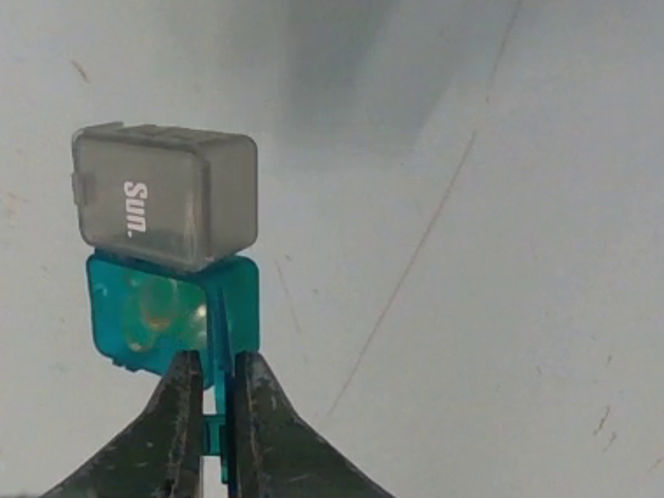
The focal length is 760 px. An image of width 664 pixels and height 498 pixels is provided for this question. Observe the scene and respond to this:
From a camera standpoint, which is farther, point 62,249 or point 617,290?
point 62,249

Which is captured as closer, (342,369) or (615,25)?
(615,25)

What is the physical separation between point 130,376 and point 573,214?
0.485ft

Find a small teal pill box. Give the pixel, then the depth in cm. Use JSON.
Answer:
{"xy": [160, 314], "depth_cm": 16.7}

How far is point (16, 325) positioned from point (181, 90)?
0.10 metres

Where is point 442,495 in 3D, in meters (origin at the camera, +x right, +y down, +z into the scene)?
(0.033, 0.076, 0.237)

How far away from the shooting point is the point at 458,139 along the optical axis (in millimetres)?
217

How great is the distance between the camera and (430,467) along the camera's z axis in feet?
0.77

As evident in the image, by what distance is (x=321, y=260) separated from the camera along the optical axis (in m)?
0.23

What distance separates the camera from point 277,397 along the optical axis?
0.12 meters

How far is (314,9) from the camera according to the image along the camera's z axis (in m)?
0.22

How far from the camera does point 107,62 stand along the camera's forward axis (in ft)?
0.76

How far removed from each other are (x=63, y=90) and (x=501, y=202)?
0.14m

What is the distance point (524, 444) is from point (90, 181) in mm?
146

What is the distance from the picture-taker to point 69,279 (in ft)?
0.82

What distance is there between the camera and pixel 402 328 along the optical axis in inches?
9.04

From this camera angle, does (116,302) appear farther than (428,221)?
No

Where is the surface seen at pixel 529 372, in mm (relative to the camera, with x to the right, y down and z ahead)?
(56, 36, 224)
